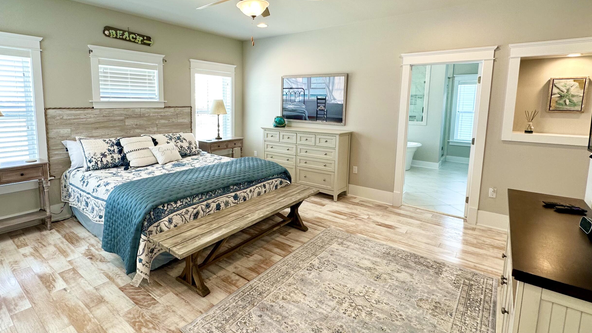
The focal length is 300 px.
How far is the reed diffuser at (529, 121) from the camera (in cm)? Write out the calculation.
Edge pixels: (531, 110), (531, 133)
Actual span ~ 25.9 cm
Apparent span = 133 - 110 = 23 px
Depth = focal length * actual span / apparent span = 300 * 25.9 / 23 = 337.8 cm
